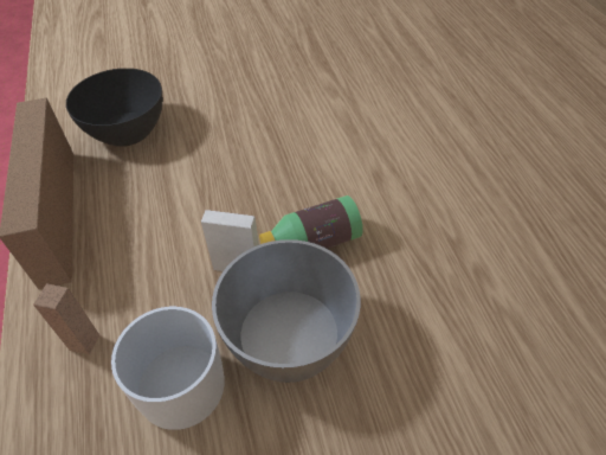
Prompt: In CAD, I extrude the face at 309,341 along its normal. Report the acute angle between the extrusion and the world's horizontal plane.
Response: around 90°

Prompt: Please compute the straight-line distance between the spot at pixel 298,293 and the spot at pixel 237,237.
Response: around 0.100 metres

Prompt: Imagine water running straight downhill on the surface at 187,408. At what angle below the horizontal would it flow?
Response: around 89°

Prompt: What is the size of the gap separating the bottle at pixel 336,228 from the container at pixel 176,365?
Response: around 0.124 metres

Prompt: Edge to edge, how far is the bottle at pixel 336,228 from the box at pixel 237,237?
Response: around 0.006 metres

